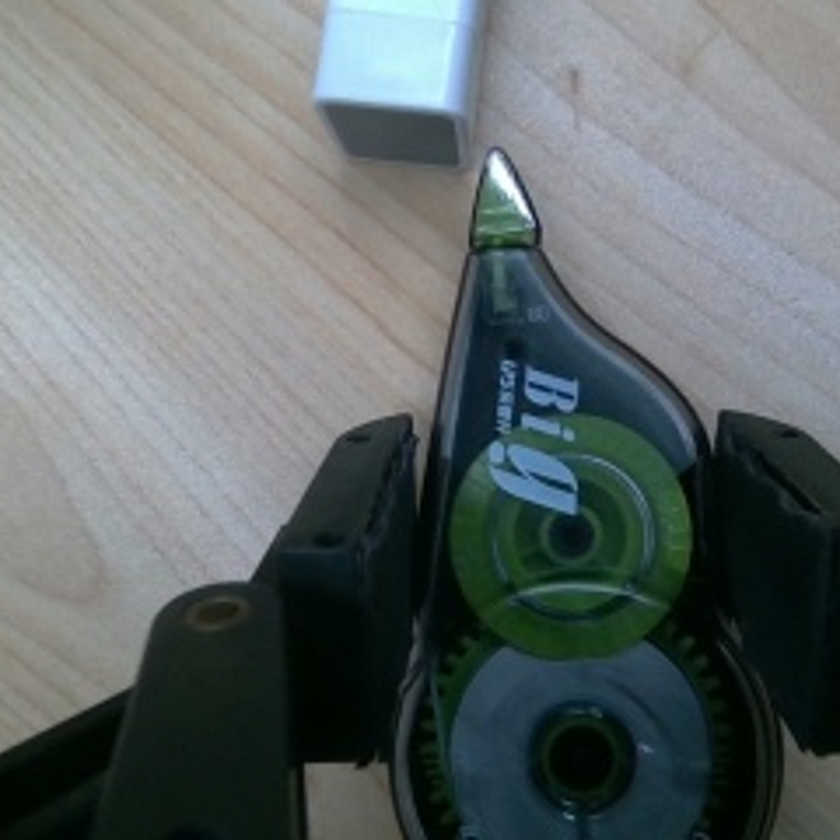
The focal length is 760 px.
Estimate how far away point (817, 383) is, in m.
0.112
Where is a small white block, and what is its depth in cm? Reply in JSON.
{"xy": [400, 71], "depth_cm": 9.4}
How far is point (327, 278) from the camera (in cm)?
11.3
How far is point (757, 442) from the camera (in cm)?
8.5
